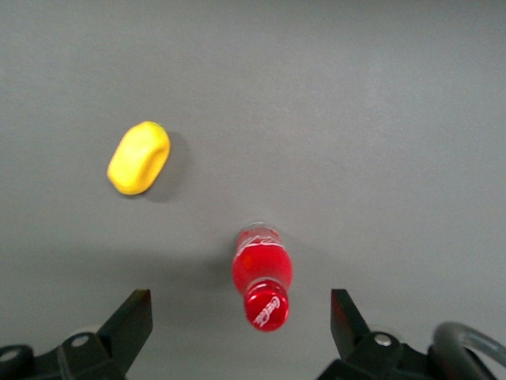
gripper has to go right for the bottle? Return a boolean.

true

